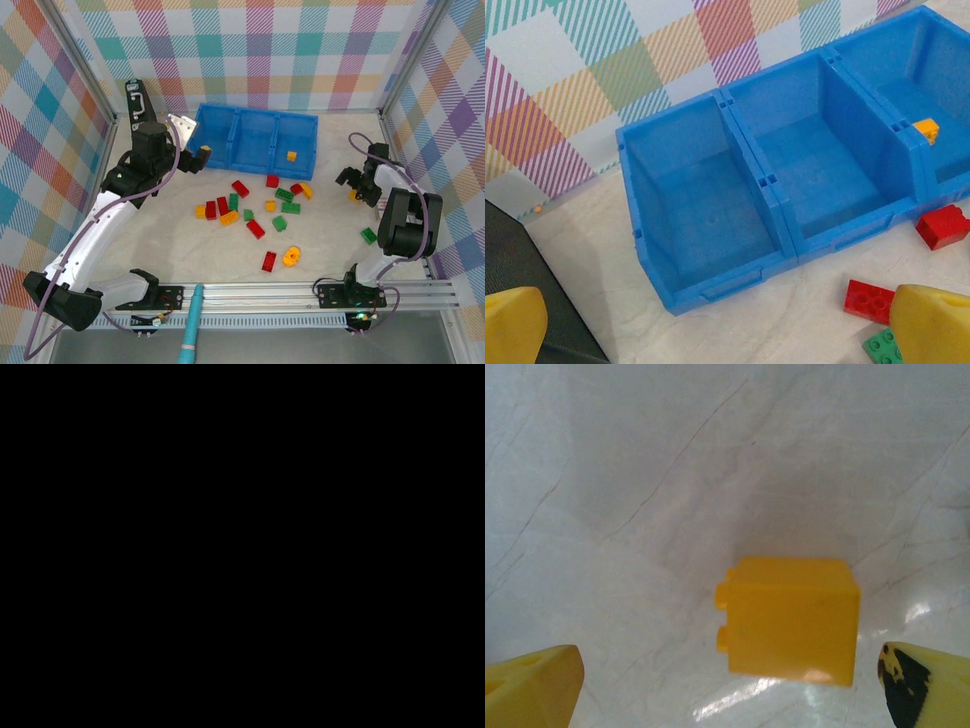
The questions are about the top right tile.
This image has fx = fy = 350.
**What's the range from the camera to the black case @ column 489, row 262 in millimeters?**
316 millimetres

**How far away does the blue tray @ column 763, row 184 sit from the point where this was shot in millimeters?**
373 millimetres

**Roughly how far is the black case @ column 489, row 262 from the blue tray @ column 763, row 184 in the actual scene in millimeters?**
279 millimetres

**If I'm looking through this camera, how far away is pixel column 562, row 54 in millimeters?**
444 millimetres

